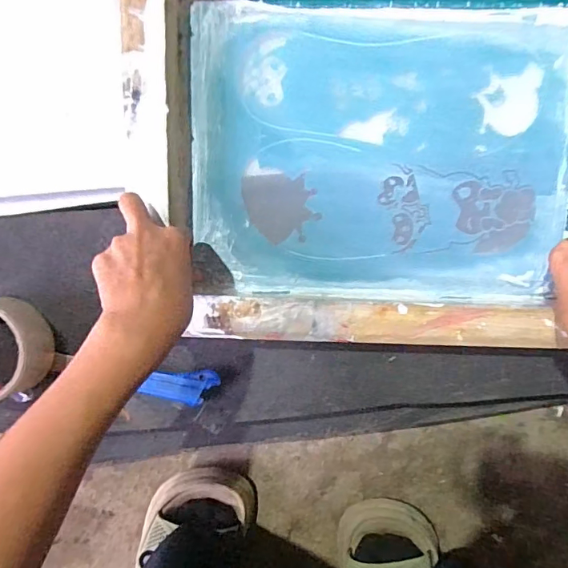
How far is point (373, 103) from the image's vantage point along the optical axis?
0.413 meters

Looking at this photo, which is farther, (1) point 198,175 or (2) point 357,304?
(1) point 198,175

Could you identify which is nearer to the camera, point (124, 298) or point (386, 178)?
point (124, 298)

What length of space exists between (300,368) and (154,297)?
169mm

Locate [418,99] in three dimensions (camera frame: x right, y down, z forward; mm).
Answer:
(113, -149, 410)

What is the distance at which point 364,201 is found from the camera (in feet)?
1.361

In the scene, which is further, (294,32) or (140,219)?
(294,32)

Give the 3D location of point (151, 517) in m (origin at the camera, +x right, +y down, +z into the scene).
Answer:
(-0.135, 0.241, 0.460)

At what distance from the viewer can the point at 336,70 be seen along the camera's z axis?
41.4 centimetres

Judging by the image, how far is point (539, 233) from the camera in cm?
40.7

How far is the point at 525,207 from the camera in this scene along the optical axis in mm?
407

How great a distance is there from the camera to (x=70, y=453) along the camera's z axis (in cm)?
25.5

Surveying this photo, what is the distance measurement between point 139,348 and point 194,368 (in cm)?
13.6

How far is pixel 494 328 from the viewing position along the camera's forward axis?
1.233ft

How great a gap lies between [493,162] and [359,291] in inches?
6.08

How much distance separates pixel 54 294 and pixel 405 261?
313mm

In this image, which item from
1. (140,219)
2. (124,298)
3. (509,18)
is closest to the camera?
(124,298)

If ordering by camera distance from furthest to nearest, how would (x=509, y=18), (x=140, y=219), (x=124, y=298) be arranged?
(x=509, y=18)
(x=140, y=219)
(x=124, y=298)

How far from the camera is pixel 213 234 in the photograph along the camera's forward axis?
0.424 meters

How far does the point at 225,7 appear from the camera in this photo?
416 millimetres

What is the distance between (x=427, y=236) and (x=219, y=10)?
25.3 cm

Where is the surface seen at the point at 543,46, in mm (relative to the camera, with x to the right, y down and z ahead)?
(211, -188, 401)

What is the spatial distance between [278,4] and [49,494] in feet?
1.303
